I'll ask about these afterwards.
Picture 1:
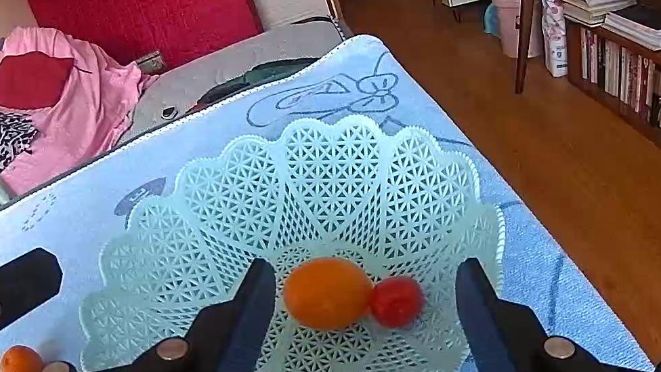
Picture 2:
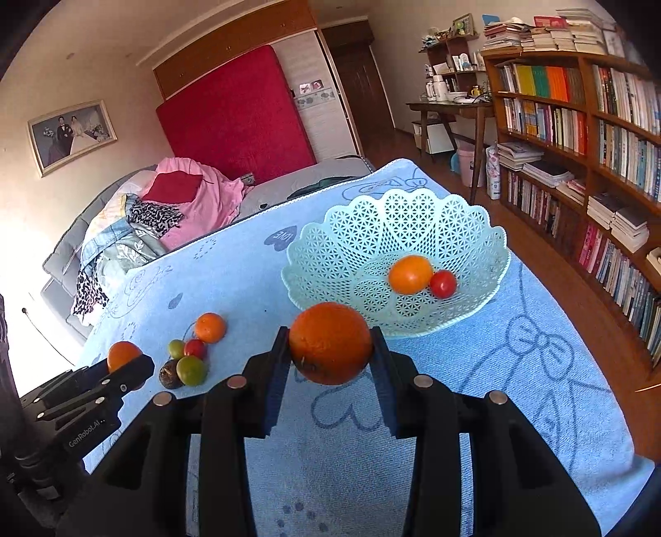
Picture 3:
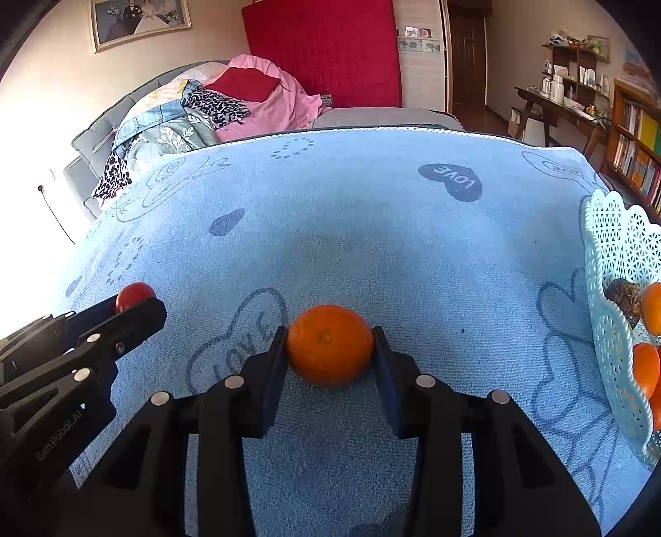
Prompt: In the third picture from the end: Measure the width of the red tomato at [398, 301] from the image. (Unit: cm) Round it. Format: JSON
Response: {"answer_cm": 3}

